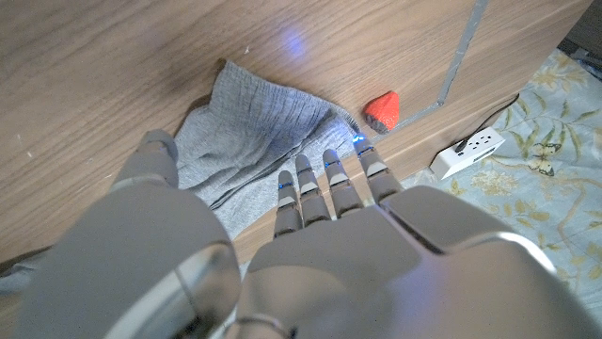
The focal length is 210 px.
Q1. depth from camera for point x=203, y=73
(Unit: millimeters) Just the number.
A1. 172

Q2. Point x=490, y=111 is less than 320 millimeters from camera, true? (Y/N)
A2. N

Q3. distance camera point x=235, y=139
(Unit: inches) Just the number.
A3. 8.4

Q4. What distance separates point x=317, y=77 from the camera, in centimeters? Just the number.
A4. 21.6

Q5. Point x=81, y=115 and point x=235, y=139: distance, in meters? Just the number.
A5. 0.116

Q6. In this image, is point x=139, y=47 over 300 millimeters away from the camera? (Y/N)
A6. N

